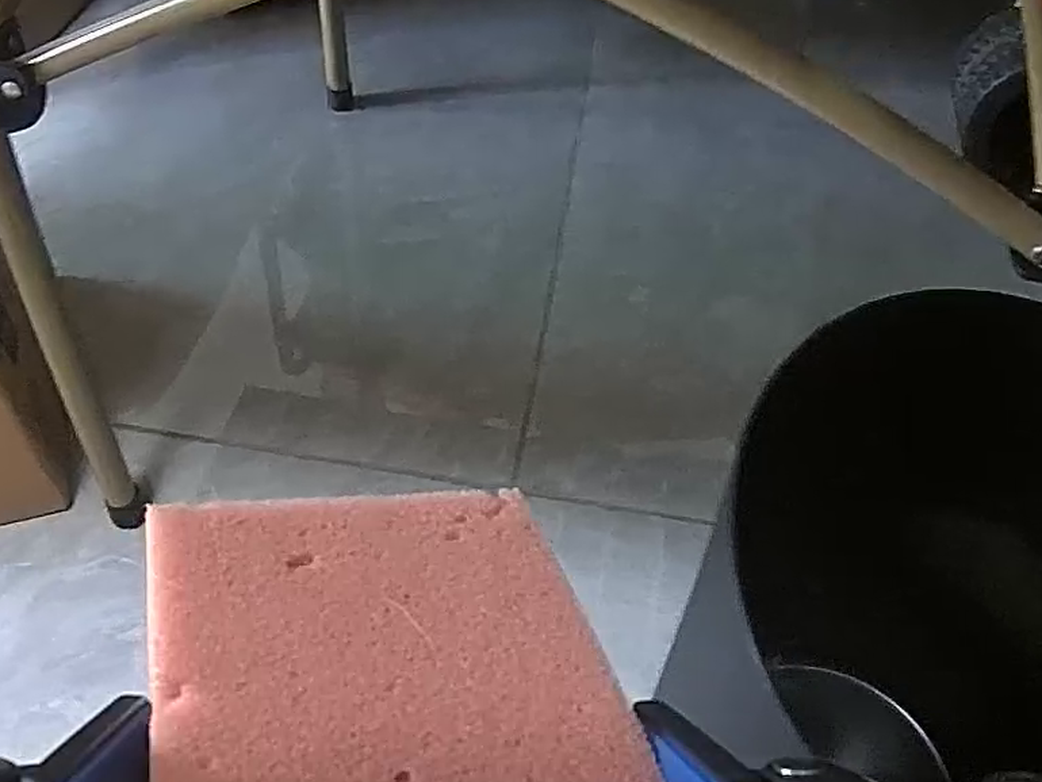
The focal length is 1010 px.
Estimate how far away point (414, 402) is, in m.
0.639
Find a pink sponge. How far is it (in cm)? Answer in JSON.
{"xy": [405, 778], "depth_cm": 12.5}
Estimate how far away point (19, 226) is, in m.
0.405
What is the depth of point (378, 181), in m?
0.764
